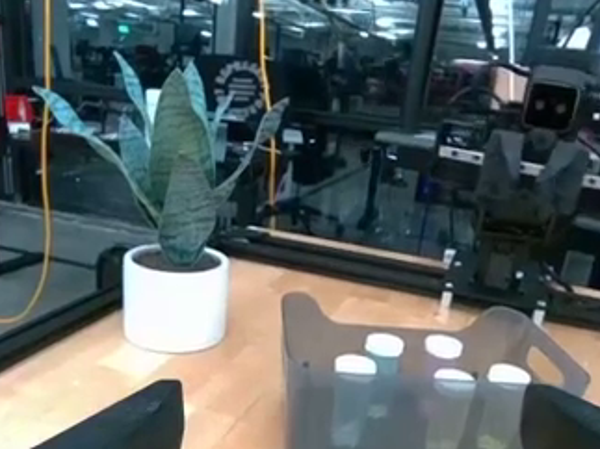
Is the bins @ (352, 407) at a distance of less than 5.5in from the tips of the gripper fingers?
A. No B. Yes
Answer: A
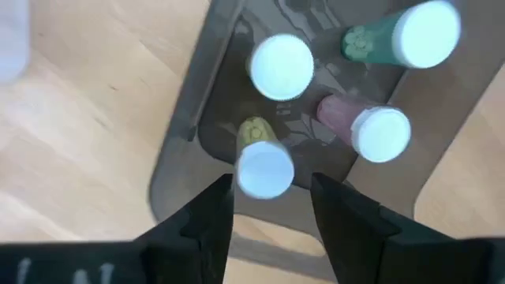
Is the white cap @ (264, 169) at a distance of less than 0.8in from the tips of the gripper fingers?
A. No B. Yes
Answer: B
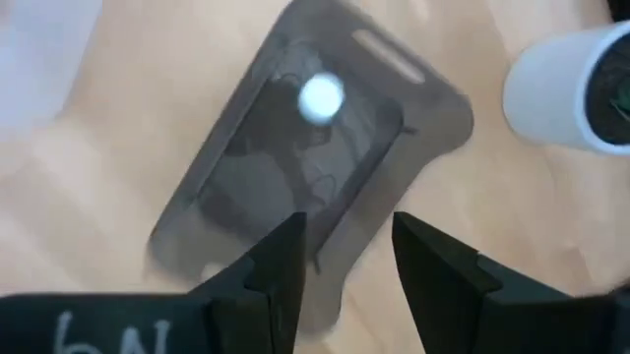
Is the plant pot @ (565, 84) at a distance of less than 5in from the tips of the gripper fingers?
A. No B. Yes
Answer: A
